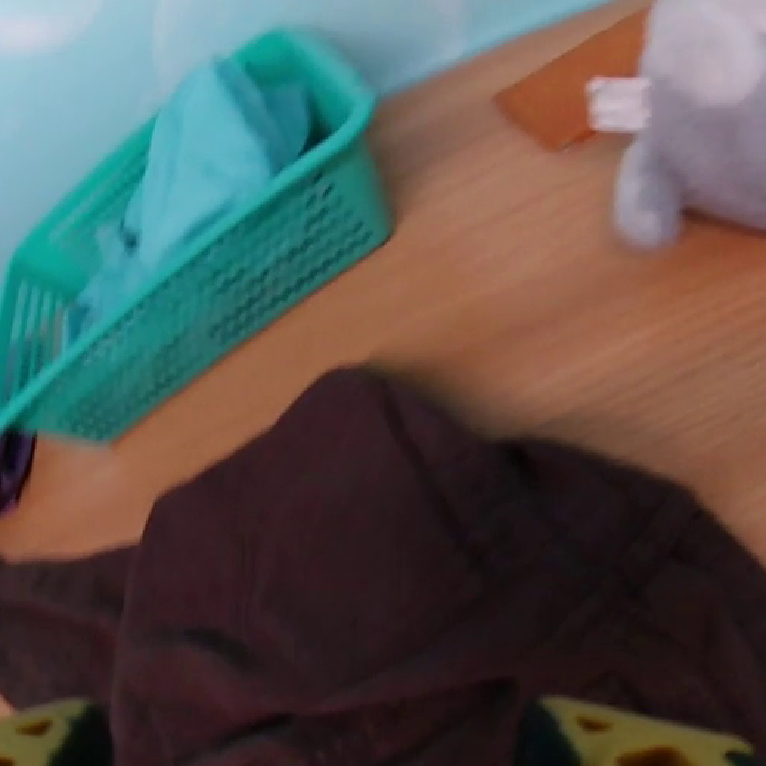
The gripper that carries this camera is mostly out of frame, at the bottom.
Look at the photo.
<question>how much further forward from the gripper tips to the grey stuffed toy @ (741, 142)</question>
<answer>17.1 centimetres</answer>
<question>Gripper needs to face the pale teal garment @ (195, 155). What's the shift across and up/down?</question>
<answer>left: 8.3 centimetres and up: 7.2 centimetres</answer>
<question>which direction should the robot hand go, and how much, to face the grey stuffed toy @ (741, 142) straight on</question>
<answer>right: 18.3 centimetres and up: 10.6 centimetres</answer>
